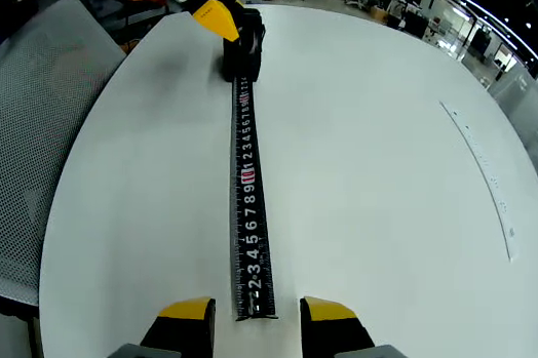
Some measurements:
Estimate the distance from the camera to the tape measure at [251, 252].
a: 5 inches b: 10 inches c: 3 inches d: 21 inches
a
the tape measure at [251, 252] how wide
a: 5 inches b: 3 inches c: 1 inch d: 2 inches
c
